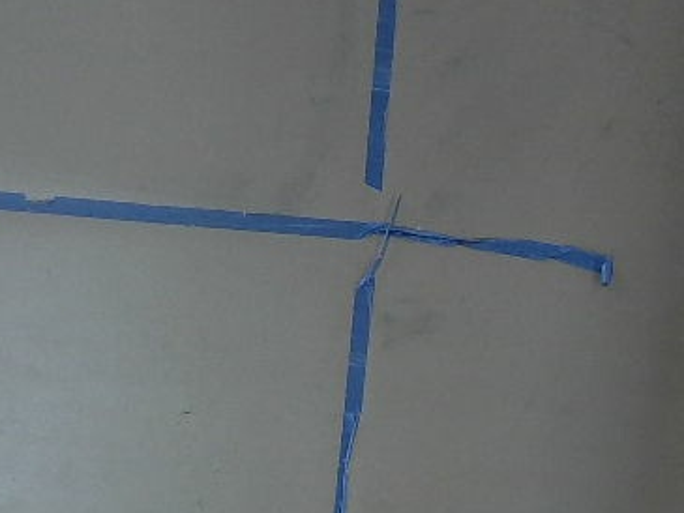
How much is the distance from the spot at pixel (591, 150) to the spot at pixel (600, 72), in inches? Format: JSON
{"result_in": 1.7}
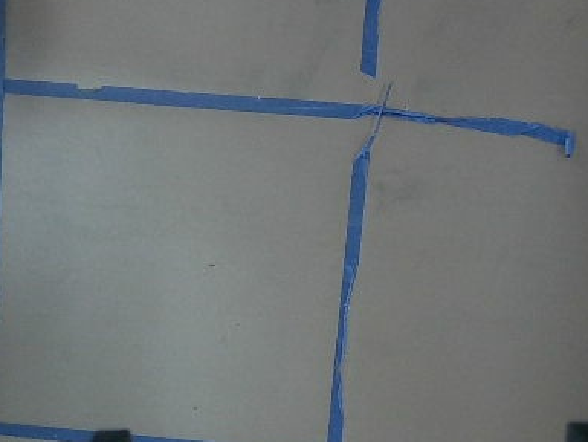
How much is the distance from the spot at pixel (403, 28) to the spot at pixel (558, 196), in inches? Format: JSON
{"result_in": 5.8}
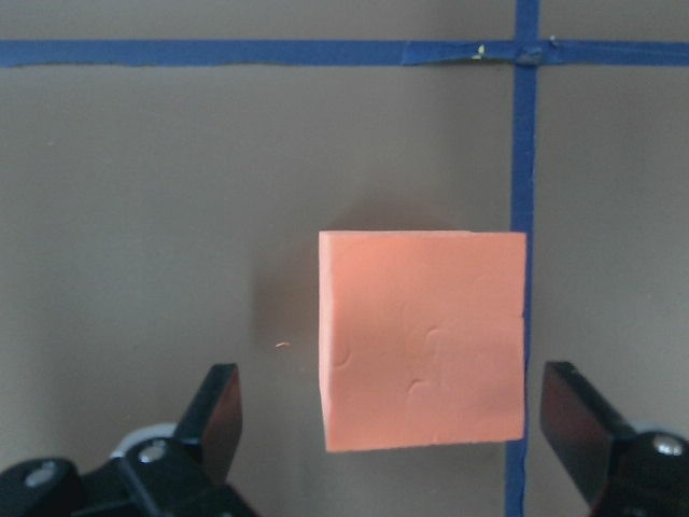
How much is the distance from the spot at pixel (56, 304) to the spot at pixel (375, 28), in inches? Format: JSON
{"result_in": 6.4}
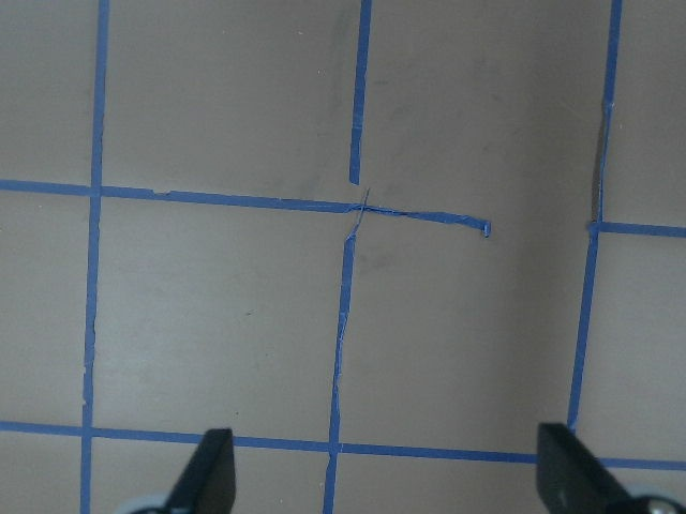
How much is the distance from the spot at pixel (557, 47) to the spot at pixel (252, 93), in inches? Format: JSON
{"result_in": 11.5}
